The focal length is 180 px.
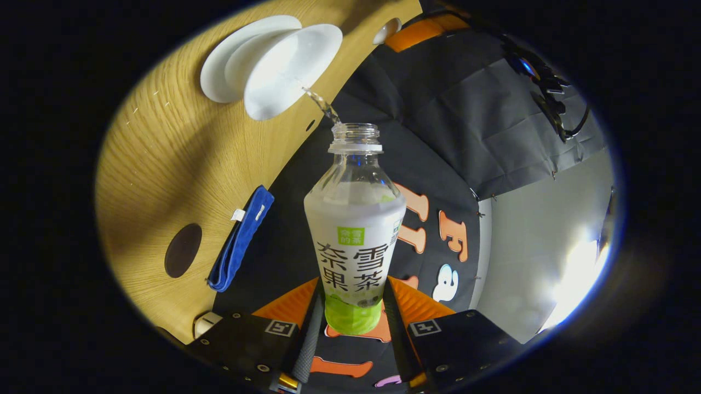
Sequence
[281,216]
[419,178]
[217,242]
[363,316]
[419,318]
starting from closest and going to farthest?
1. [419,318]
2. [363,316]
3. [217,242]
4. [281,216]
5. [419,178]

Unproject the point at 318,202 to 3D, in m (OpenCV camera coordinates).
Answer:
(-0.015, 0.001, 0.080)

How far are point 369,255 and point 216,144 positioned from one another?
0.17 m

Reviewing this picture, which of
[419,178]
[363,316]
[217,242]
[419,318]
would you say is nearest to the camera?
[419,318]

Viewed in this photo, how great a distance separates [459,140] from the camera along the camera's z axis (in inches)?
34.06

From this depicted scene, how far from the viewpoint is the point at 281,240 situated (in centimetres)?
50.3

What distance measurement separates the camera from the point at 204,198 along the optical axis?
15.7cm

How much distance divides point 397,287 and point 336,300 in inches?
1.78

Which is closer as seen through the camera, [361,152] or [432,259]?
[361,152]

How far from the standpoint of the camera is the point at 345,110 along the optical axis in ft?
2.21

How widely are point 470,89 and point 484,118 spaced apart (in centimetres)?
25.0

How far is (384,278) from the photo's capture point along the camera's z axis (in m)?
0.11

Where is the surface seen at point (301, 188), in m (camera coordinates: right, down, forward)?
(-0.168, -0.050, 0.572)

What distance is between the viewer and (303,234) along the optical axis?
0.54 metres

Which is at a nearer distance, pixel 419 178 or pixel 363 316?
pixel 363 316

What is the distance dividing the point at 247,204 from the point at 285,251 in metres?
0.21

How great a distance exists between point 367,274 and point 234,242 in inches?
14.10

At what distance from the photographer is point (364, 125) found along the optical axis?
3.11 inches

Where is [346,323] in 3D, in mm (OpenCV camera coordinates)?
(-4, 116, 115)

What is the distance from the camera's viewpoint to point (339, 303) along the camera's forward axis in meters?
0.11

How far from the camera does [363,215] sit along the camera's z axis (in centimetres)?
7.3

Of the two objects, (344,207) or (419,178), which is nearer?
(344,207)

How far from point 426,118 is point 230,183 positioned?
3.060 feet
